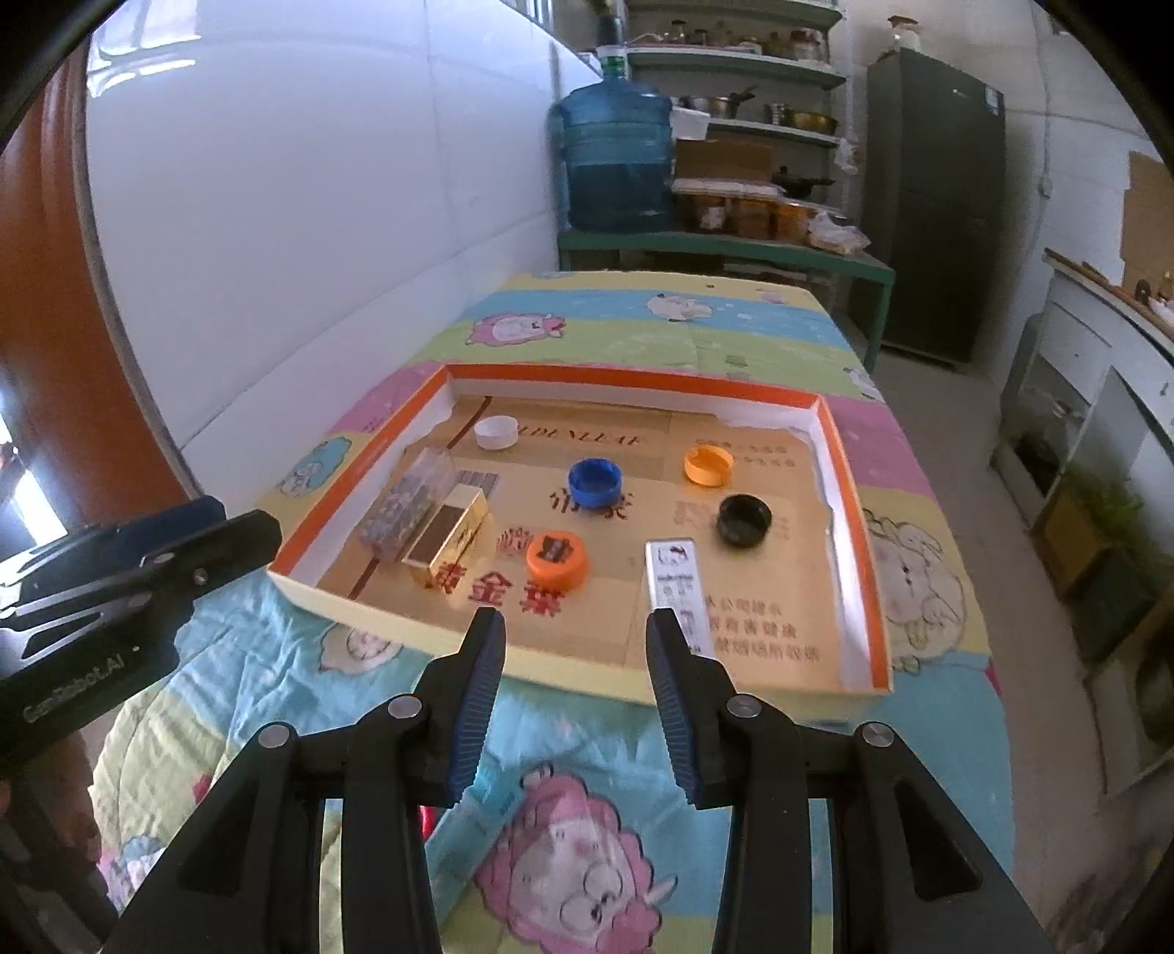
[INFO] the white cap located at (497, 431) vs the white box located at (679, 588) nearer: white box
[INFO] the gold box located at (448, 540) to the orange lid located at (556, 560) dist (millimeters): 58
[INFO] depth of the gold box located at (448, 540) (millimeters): 229
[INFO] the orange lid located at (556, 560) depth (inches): 8.7
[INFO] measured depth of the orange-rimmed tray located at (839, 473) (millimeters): 240
